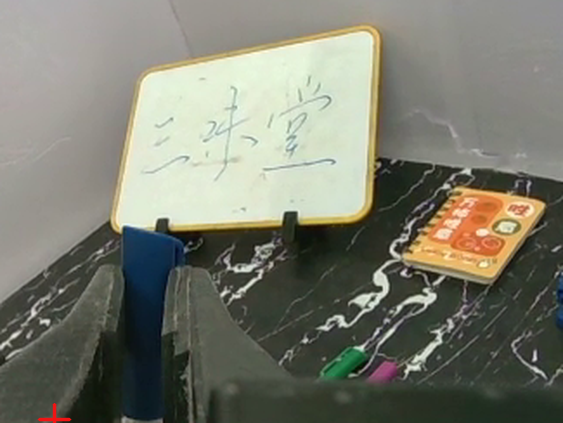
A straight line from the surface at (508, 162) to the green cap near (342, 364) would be 291 mm long.
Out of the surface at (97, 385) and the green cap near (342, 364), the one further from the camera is the green cap near (342, 364).
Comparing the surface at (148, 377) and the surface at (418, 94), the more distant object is the surface at (418, 94).
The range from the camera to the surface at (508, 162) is 682 mm.
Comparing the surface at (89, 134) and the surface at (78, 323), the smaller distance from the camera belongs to the surface at (78, 323).
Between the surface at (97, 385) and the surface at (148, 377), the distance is 65 mm.
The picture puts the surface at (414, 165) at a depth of 728 mm.
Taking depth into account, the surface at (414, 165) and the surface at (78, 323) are 651 mm apart.
